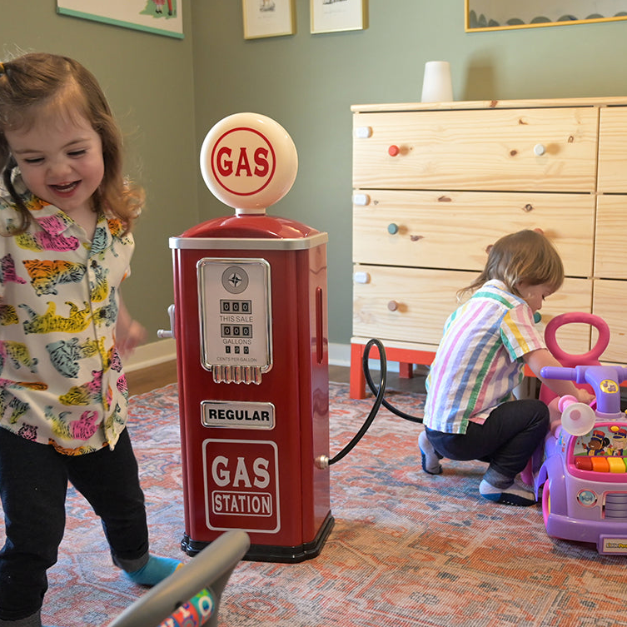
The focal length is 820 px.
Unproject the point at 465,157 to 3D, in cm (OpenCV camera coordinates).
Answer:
(48, -50, 264)

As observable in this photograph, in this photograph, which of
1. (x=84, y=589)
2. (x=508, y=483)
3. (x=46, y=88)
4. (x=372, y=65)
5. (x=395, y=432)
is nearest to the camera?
(x=46, y=88)

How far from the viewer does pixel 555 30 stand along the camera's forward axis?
298 centimetres

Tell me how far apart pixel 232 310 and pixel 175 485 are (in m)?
0.70

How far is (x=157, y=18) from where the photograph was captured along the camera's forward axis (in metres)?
3.49

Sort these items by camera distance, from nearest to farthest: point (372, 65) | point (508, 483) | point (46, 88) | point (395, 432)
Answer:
point (46, 88), point (508, 483), point (395, 432), point (372, 65)

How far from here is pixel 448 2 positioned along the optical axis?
3.14m

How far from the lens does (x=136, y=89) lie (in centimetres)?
343

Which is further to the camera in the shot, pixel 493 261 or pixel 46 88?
pixel 493 261

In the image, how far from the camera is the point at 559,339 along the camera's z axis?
2581 mm

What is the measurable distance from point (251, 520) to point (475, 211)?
53.6 inches

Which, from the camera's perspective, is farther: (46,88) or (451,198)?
(451,198)

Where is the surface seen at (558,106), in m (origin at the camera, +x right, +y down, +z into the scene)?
(0.74, -0.63, 2.52)

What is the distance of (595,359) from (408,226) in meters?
0.99

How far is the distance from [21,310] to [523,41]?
7.75 feet

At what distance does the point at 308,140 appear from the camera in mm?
3512

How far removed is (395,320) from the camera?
9.26 feet

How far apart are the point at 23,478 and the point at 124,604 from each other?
1.25ft

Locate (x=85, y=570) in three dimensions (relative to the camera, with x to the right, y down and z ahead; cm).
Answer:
(-47, 53, 168)

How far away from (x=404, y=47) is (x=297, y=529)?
2.18 meters

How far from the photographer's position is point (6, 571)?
4.34 ft

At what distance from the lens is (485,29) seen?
10.1 feet

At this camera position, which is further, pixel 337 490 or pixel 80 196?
pixel 337 490
